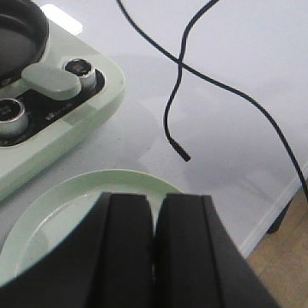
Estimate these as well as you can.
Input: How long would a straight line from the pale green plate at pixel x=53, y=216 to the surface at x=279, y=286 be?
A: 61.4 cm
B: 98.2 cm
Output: B
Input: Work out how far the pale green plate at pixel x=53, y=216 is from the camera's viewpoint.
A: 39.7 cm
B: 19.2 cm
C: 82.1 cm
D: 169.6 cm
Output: A
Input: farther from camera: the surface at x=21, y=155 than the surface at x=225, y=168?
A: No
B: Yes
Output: A
